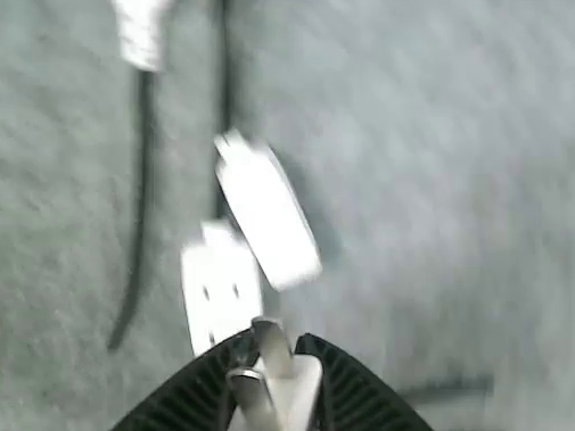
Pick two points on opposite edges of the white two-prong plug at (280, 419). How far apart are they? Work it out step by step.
Physical span ≈ 1.7 cm
Edges: (231, 420), (314, 419)
Apparent span = √((314 - 231)² + (420 - 419)²) = 83 px
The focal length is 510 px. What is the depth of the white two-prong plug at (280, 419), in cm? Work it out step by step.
Depth = focal length · physical span / apparent span = 510 · 1.7 / 83 = 10.4 cm
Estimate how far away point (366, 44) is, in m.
0.19
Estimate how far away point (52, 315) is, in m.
0.23
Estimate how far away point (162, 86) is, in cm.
18.9
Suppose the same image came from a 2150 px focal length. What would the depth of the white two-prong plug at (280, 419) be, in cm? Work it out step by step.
Depth = focal length · physical span / apparent span = 2150 · 1.7 / 83 = 44.0 cm
